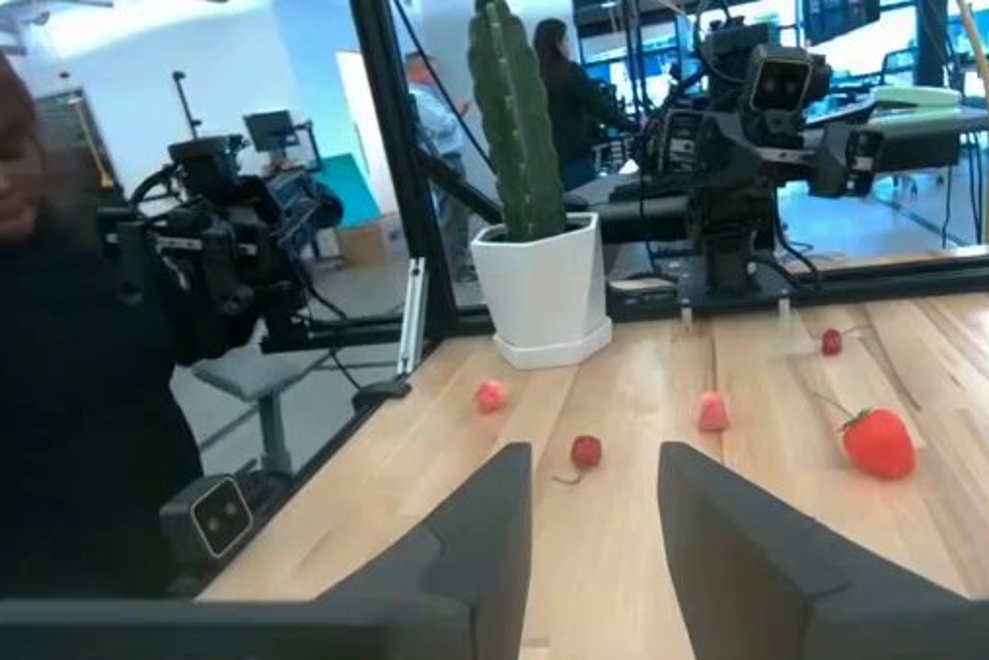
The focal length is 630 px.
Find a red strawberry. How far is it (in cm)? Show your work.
Location: (875, 435)
Endpoints: (861, 411), (894, 477)
Span in pixels = √((894 − 861)² + (477 − 411)²) = 74 px
Physical span ≈ 4.5 cm
Distance from the camera = focal length × physical span / span in pixels = 630 × 4.5 / 74 = 38.3 cm
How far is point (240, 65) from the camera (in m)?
4.301
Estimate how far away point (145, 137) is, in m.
4.301
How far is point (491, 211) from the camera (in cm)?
75.8
